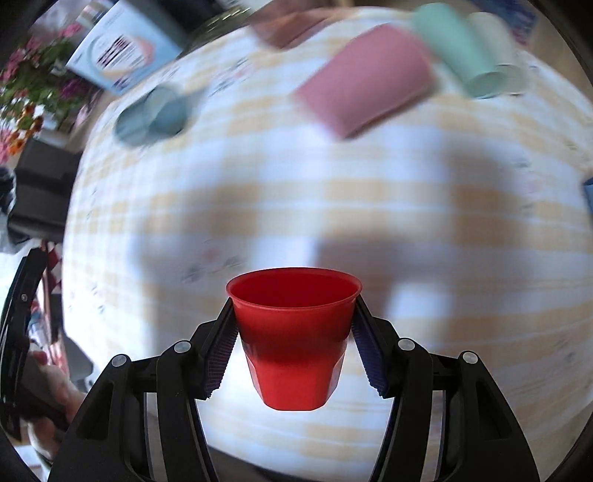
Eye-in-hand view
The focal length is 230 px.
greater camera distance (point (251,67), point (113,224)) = point (113,224)
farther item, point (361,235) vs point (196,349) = point (361,235)
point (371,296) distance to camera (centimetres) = 15.7
